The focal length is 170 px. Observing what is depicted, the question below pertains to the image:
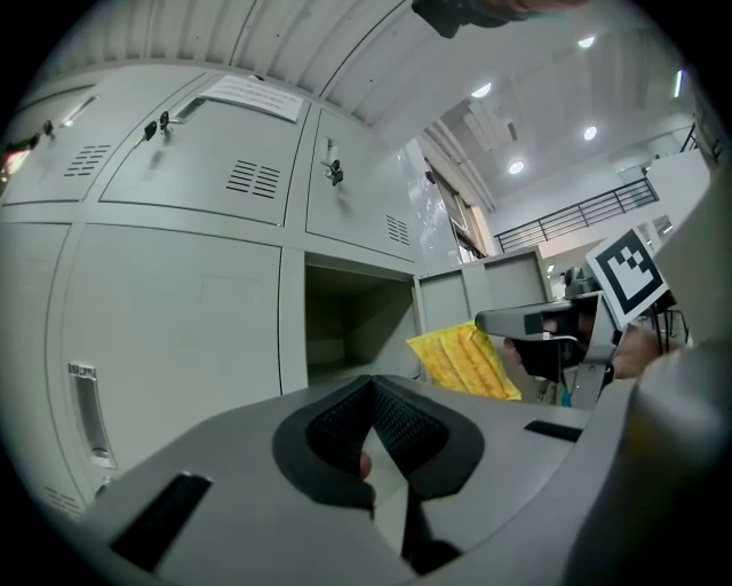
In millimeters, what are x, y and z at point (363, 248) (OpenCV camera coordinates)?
(-8, -73, 283)

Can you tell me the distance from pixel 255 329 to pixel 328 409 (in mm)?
136

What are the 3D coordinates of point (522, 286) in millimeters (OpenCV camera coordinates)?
(279, -11, 251)

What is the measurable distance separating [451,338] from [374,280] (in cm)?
30.4

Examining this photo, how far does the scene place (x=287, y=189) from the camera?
0.709 ft

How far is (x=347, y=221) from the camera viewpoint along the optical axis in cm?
27.5

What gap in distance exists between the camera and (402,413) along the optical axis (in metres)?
0.074

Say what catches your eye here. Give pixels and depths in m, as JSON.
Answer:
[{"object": "yellow packet", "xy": [464, 362], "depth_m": 0.189}]

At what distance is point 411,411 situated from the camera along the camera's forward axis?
0.227 ft

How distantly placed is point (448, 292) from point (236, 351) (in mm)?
355

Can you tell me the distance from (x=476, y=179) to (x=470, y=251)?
9.578ft

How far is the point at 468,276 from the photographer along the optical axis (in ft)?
0.997

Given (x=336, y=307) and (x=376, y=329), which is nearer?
(x=376, y=329)

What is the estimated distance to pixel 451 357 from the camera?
199 mm

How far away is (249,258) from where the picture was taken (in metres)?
0.169

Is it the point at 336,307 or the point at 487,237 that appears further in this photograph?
the point at 487,237

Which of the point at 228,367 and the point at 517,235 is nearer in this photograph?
the point at 228,367

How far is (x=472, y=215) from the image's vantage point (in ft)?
18.059
